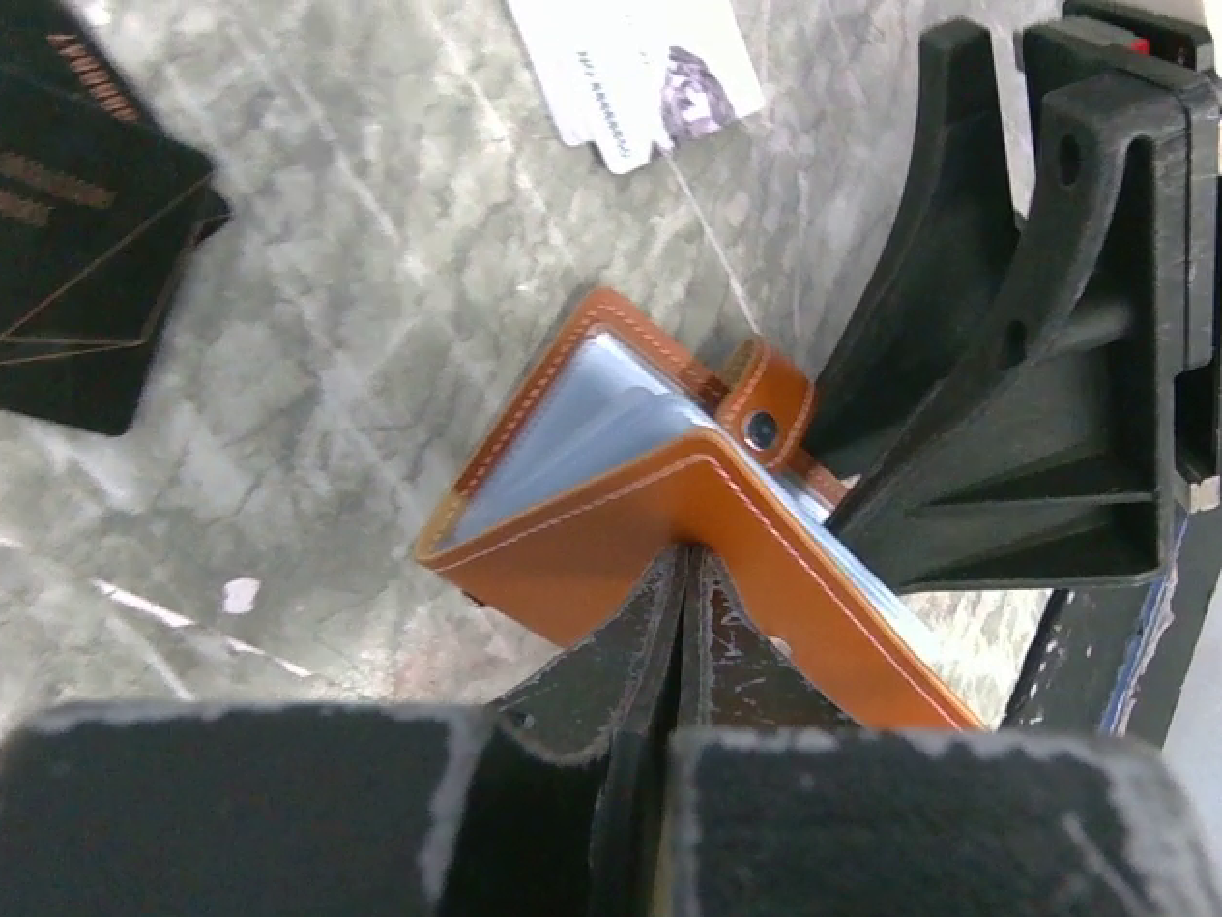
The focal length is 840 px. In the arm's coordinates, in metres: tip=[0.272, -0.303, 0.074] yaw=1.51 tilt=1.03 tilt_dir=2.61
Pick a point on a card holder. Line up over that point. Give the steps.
Card holder: at (544, 540)
Going straight down, the gripper lands at: (542, 537)
Offset right in the image ~ -0.020 m
Offset up in the image ~ 0.004 m
Image right, in the arm's axes = (cos(yaw), sin(yaw)) = (cos(1.51), sin(1.51)) = (0.061, 0.998)
Image up, in the arm's axes = (-sin(yaw), cos(yaw)) = (-0.998, 0.061)
Move = offset right * image right + offset up * image up = -0.020 * (0.061, 0.998) + 0.004 * (-0.998, 0.061) = (-0.005, -0.020) m
New position = tip + move = (0.272, -0.303) + (-0.005, -0.020) = (0.267, -0.323) m
Distance to move = sqrt((-0.005)**2 + (-0.020)**2) = 0.021 m
Already lined up (within 0.02 m)? 0.021 >= 0.02, so no
